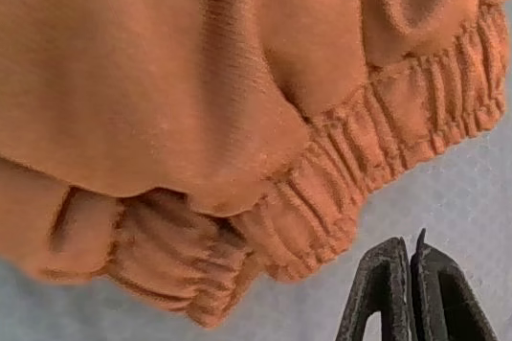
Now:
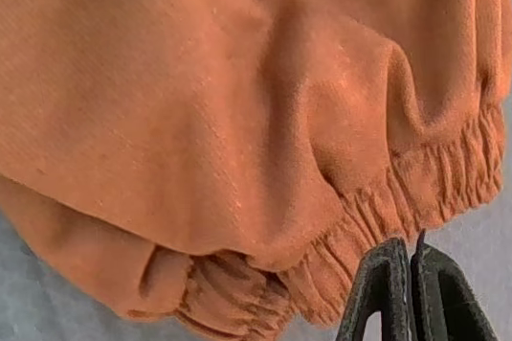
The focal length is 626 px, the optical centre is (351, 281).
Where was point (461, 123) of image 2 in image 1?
[456, 26]
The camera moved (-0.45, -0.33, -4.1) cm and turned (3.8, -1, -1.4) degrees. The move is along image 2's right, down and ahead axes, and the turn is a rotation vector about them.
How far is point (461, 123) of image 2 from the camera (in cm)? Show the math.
In image 1: (456, 26)
Lens distortion: small
Corrected for the turn = (456, 26) rotated by (-3.8, 1, 1.4) degrees = (470, 75)
Parallax in y = 75 - 123 = -48 px
Pixels from centre = 75 - 281 = -206 px
Depth = (focal length * move down - pixels from centre * move ahead) / parallax = (626 * (-0.33) - (-206) * (-4.1)) / (-48) = (-206.58 - 844.6) / (-48) = -1051.18 / (-48) = 21.9 cm
